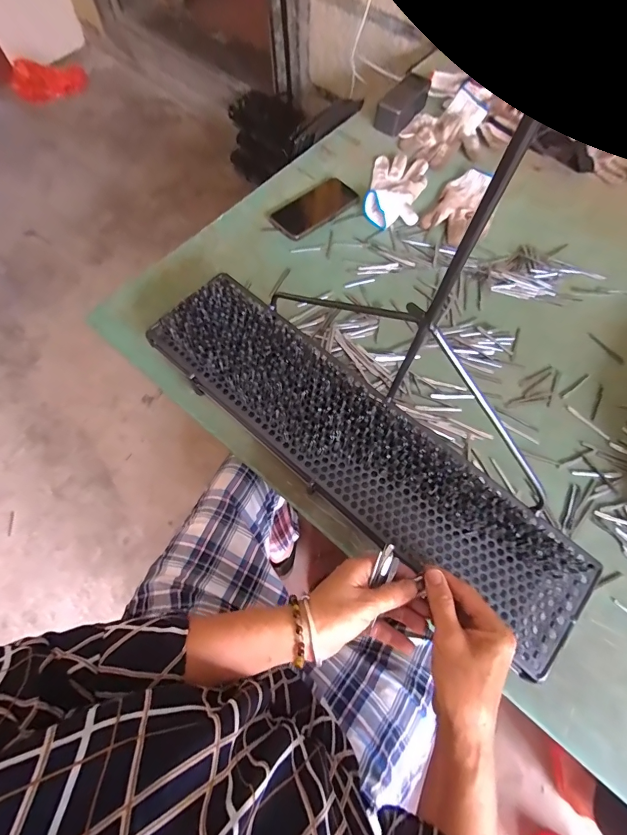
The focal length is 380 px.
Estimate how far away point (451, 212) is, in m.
0.676
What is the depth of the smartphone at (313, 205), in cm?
68.2
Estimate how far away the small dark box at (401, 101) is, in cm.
76.2
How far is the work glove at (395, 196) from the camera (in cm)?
69.7
